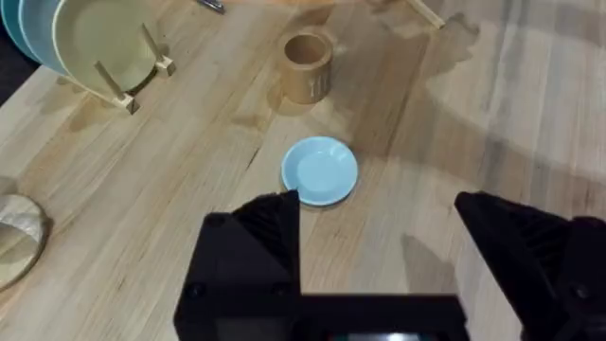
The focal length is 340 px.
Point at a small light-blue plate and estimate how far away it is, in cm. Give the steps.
Pixel: (320, 170)
Endpoints: (280, 171), (357, 171)
Size in pixels = 357 − 280 = 77 px
Real size ≈ 7.9 cm
Distance = focal length × real size / size in pixels = 340 × 7.9 / 77 = 34.9 cm
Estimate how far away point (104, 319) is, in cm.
30.6
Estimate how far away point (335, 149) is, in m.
0.37
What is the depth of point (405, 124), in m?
0.39
